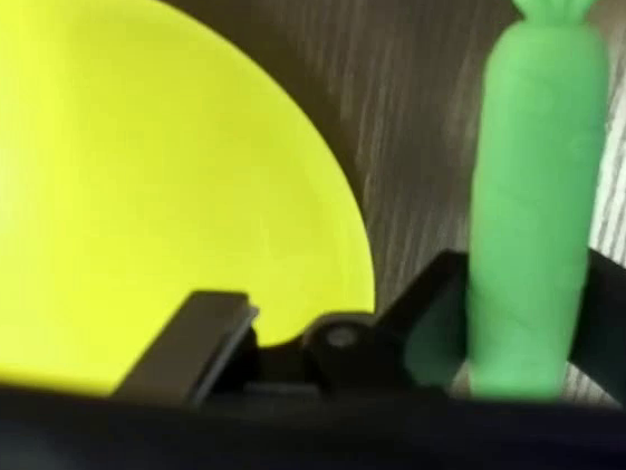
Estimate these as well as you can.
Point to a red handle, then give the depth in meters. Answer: This image doesn't seem to have a red handle in it.
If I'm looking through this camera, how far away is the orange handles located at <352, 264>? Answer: I don't see the orange handles anywhere in the frame.
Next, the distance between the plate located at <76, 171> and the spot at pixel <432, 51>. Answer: Roughly 0.119 m.
